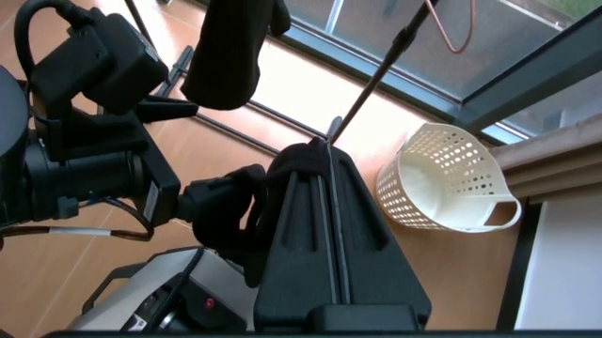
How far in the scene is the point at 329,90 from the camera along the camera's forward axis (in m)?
1.49

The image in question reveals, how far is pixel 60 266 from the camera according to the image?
1.14m

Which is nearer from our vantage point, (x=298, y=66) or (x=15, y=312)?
(x=15, y=312)

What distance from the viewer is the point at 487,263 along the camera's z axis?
1382 mm

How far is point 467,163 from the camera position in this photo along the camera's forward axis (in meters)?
1.23

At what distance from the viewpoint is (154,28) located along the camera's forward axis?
145.5cm

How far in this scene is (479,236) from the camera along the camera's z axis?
1415mm

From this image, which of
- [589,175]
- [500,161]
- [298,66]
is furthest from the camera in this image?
[298,66]

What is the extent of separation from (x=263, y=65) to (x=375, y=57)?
1.798 feet

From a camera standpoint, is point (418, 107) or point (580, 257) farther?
point (418, 107)

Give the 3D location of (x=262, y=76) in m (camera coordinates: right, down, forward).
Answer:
(-0.164, -0.452, 1.461)

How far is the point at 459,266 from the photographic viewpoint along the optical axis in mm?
1359

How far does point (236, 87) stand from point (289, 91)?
86.3 centimetres

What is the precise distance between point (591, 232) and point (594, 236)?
0.055ft

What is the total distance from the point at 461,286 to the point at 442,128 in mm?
727

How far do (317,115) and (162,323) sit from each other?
103.6 centimetres

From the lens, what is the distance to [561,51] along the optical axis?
96.7 cm

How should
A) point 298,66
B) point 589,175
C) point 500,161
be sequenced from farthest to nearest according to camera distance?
point 298,66
point 500,161
point 589,175

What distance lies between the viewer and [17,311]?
108.4cm

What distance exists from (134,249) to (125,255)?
4.1cm

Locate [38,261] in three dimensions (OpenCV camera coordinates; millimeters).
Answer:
(-972, 343, 1135)

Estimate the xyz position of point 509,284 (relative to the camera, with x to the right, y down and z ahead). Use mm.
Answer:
(954, 511, 1347)

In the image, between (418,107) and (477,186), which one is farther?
(418,107)
